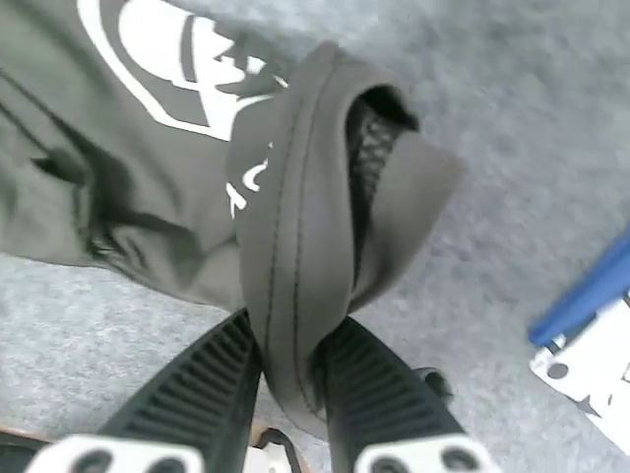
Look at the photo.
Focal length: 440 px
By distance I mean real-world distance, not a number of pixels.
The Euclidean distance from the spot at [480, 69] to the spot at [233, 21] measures 5 inches.
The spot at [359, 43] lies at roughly 8 inches from the camera.
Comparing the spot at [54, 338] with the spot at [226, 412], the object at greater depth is the spot at [54, 338].
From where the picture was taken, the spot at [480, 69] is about 8 inches away.
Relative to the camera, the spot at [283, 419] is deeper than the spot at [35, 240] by 2 inches.
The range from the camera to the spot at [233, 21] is 8 inches.
